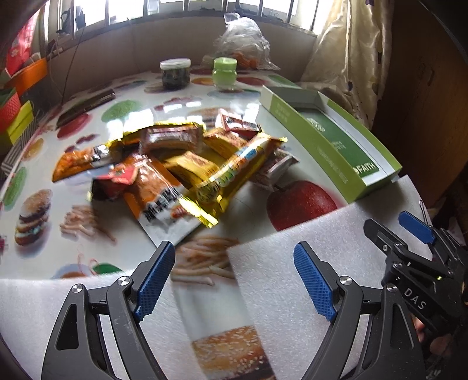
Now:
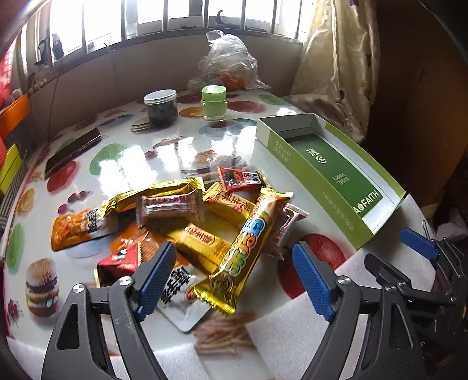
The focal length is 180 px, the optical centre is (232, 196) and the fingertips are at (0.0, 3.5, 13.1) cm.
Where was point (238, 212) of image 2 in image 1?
[234, 146]
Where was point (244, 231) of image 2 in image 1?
[237, 154]
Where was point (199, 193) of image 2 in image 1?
[200, 130]
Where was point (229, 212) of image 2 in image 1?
[225, 148]
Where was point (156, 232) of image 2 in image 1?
[156, 158]
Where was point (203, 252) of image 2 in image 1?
[195, 172]
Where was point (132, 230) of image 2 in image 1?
[133, 158]
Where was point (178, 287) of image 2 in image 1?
[164, 204]
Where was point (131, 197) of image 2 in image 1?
[137, 131]
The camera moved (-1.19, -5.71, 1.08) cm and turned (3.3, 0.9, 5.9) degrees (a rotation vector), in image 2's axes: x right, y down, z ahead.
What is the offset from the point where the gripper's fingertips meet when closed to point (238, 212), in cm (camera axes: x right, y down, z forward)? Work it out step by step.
Same point in image 1: (234, 146)
Lens distortion: small
Corrected for the turn = (234, 146) rotated by (-3.3, -0.9, -5.9) degrees = (227, 157)
Parallax in y = 157 - 212 = -55 px
Pixels from centre = 157 - 196 = -39 px
Depth = (focal length * move down - pixels from centre * move ahead) / parallax = (180 * (-5.71) - (-39) * 1.08) / (-55) = (-1027.8 - (-42.12)) / (-55) = -985.68 / (-55) = 17.9 cm
Right of the camera = (x - centre x) * depth / focal length = (238 - 232) * 17.9 / 180 = 0.6 cm
Down from the camera = (y - centre y) * depth / focal length = (212 - 196) * 17.9 / 180 = 1.6 cm
Offset = (right, down, depth) - fingertips = (0.6, 1.6, 17.9) - (0.0, 3.5, 13.1) = (0.6, -1.9, 4.8) cm
Between the fingers? no
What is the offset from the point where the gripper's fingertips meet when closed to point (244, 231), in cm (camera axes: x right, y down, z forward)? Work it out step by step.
Same point in image 1: (237, 154)
Lens distortion: small
Corrected for the turn = (237, 154) rotated by (-3.3, -0.9, -5.9) degrees = (230, 165)
Parallax in y = 165 - 231 = -66 px
Pixels from centre = 165 - 196 = -31 px
Depth = (focal length * move down - pixels from centre * move ahead) / parallax = (180 * (-5.71) - (-31) * 1.08) / (-66) = (-1027.8 - (-33.48)) / (-66) = -994.32 / (-66) = 15.1 cm
Right of the camera = (x - centre x) * depth / focal length = (244 - 232) * 15.1 / 180 = 1.0 cm
Down from the camera = (y - centre y) * depth / focal length = (231 - 196) * 15.1 / 180 = 2.9 cm
Offset = (right, down, depth) - fingertips = (1.0, 2.9, 15.1) - (0.0, 3.5, 13.1) = (1.0, -0.6, 2.0) cm
Between the fingers? no
